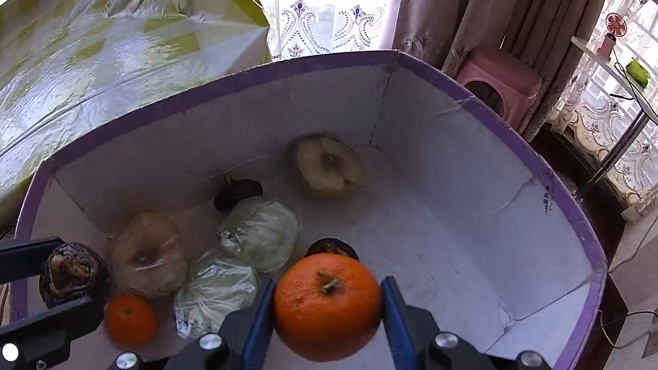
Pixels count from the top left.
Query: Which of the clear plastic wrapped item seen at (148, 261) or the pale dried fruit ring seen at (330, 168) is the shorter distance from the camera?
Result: The clear plastic wrapped item.
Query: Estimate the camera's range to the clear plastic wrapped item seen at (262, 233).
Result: 20.6 cm.
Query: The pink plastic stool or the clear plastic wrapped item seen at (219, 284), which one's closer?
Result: The clear plastic wrapped item.
